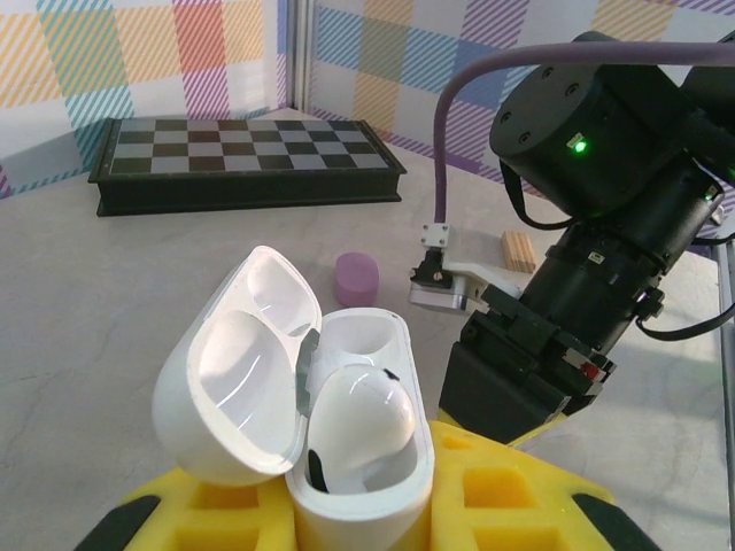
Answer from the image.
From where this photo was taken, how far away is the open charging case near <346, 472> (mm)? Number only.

60

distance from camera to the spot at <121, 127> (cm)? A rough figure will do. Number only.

57

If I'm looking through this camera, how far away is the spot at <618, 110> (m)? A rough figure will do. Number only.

0.19

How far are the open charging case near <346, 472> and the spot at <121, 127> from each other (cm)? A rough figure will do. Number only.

63

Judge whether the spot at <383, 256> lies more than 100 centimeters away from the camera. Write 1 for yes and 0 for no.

0

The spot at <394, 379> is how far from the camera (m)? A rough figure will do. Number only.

0.06

